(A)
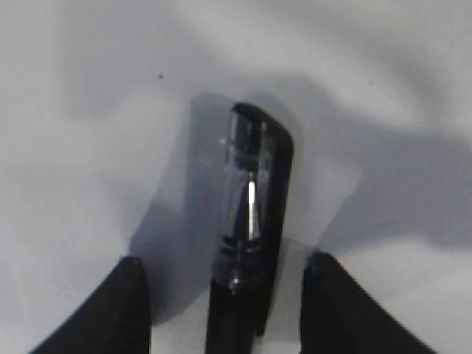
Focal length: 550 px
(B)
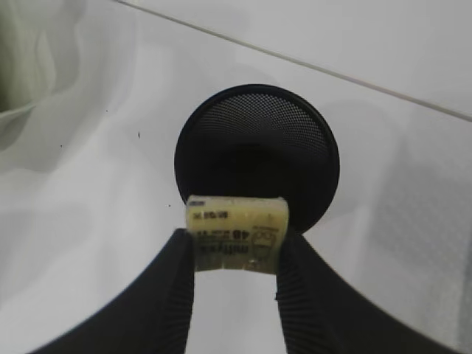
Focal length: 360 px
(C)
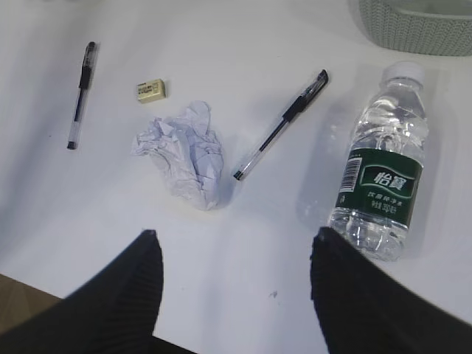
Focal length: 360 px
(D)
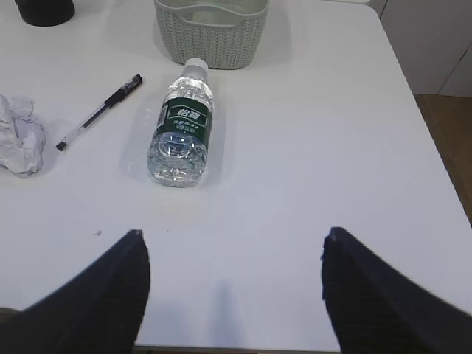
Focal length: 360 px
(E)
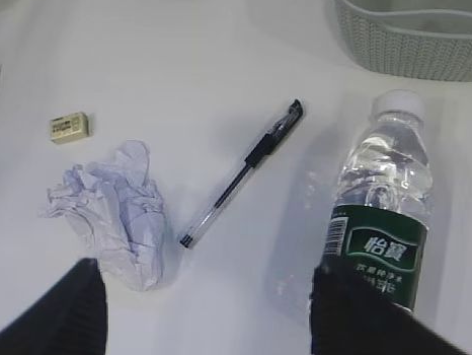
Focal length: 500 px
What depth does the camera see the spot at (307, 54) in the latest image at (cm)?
43.3 centimetres
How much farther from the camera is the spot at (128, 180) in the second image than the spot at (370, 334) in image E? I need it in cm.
19.7 centimetres
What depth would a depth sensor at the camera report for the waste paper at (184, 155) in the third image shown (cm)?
34.7 centimetres
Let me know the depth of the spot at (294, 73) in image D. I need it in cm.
53.4 centimetres
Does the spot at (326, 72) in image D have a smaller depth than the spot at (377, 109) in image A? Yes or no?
no
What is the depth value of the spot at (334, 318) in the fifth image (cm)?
10.2 centimetres
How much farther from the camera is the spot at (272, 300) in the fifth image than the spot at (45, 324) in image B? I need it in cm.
11.0 centimetres
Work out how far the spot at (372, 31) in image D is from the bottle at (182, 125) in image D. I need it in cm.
42.1 centimetres
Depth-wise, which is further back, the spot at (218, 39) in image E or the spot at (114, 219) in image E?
the spot at (218, 39) in image E
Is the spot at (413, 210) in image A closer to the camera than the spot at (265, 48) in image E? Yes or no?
yes
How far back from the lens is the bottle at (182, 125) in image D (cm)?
37.2 centimetres
